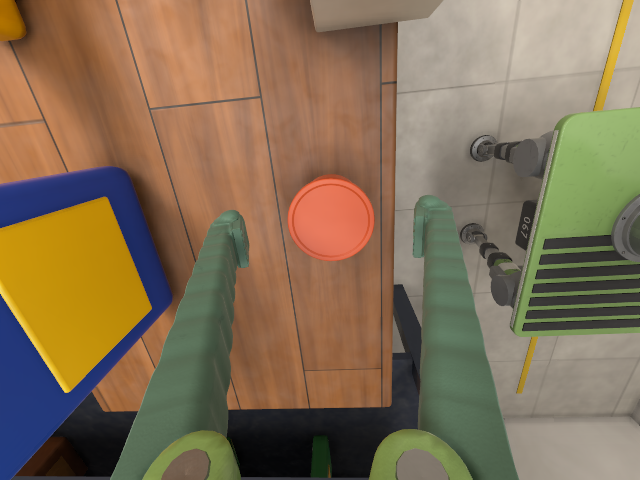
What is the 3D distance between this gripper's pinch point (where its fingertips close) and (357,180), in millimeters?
140

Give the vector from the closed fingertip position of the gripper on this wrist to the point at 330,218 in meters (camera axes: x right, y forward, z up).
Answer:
(0.004, 0.057, 0.010)

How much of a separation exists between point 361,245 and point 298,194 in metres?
0.089

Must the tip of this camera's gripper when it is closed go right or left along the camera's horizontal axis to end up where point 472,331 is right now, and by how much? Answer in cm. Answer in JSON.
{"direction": "right", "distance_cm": 4.1}

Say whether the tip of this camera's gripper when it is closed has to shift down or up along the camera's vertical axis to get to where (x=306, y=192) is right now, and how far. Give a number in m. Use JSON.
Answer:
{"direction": "up", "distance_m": 0.036}

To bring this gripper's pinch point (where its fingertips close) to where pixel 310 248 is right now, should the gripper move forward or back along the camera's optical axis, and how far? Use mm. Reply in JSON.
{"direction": "forward", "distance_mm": 72}

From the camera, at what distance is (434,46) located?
36.59 inches

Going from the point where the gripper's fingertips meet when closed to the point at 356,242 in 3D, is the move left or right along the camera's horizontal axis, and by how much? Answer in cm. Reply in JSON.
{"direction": "right", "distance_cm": 3.3}

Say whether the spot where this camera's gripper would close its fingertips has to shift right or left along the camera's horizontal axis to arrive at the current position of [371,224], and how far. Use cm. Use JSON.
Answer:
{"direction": "right", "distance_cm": 4.8}

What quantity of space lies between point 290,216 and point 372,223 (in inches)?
3.48

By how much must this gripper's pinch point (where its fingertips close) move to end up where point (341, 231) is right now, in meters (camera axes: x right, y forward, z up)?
(0.016, 0.062, -0.004)

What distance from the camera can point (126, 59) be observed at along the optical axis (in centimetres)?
30.9

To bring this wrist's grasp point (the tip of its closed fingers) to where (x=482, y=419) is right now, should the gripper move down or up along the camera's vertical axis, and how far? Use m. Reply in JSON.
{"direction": "down", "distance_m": 0.054}

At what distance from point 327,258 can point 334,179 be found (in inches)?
3.53

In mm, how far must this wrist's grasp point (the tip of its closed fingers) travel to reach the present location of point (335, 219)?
58

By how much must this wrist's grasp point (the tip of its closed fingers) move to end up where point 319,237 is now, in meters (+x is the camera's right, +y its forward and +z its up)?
(-0.008, 0.066, -0.010)

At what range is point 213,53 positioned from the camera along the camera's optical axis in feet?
0.993

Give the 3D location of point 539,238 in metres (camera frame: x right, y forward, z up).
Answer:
(0.527, 0.644, 0.004)

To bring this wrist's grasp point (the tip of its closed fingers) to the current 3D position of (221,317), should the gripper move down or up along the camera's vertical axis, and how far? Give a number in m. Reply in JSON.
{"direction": "down", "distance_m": 0.046}

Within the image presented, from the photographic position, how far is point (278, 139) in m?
0.335
